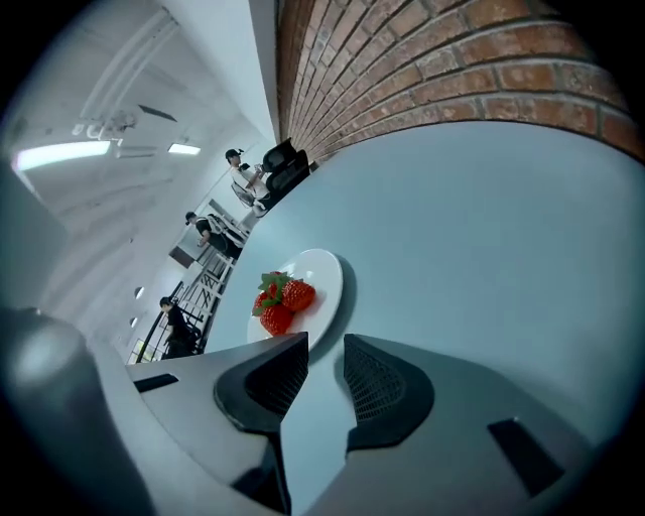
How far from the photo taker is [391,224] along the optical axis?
0.16 meters

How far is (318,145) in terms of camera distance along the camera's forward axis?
3.967 feet

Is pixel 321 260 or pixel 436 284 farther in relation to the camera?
pixel 321 260

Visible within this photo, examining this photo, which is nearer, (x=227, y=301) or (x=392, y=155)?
(x=392, y=155)

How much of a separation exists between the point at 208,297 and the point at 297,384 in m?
4.29

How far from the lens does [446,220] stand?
11.9cm

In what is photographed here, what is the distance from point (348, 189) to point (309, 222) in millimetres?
109

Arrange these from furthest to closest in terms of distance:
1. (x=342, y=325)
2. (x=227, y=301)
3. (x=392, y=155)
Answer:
1. (x=227, y=301)
2. (x=392, y=155)
3. (x=342, y=325)

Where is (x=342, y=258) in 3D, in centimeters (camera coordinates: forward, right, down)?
(17.9, 2.1, -0.2)

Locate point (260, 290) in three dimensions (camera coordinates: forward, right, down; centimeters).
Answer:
(26.2, -11.6, 5.6)

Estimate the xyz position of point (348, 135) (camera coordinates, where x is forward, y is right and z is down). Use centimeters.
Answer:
(71.6, 13.4, -70.2)

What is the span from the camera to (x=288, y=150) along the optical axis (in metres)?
1.00

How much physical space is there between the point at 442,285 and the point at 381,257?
63mm

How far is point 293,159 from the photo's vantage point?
3.473ft

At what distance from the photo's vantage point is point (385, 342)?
0.306 ft

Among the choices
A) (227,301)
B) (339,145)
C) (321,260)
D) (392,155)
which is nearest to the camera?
(321,260)

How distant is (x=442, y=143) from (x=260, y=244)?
553 mm

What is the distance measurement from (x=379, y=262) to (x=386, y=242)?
2.6 centimetres

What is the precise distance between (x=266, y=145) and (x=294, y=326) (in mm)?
4931

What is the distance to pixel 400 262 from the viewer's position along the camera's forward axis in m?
0.13

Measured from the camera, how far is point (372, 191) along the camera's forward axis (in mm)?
239

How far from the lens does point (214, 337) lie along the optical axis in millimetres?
277
